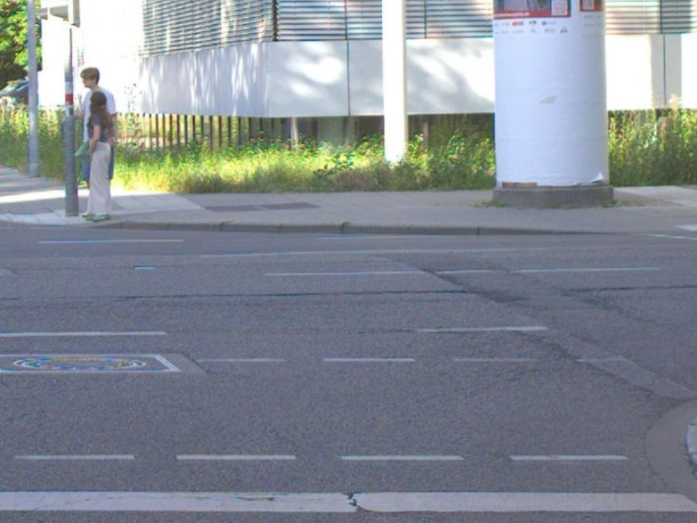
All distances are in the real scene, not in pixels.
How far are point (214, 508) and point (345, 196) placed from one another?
27.7m

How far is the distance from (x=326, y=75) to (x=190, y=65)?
13.9 meters

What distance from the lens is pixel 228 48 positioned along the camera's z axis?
54771 mm

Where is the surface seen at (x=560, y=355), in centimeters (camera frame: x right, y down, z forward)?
(121, 54, 1760)

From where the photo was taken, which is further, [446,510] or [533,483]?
[533,483]

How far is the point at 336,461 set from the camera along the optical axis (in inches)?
509

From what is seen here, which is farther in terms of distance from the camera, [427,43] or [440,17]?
[440,17]

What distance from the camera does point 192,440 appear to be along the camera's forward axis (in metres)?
13.4

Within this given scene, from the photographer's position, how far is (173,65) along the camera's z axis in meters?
63.7

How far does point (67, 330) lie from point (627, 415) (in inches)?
209

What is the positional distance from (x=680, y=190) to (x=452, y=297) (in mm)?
17524

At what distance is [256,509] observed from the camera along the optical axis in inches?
457

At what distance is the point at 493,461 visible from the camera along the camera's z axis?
1293 centimetres

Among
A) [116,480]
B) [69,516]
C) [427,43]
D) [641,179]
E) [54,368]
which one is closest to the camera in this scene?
[69,516]

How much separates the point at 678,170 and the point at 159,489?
96.1 ft

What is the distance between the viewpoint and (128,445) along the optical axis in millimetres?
13287

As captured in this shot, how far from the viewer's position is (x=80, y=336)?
733 inches

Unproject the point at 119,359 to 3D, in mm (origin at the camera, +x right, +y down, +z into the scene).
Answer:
(-1282, 546, 17110)

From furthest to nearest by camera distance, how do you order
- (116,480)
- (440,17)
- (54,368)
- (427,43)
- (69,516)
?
(440,17) → (427,43) → (54,368) → (116,480) → (69,516)

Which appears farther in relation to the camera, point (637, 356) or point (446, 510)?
point (637, 356)

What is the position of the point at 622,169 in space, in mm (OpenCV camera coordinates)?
(3255, -1089, 36482)

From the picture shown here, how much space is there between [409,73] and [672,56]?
417cm

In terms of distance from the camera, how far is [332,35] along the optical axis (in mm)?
47031
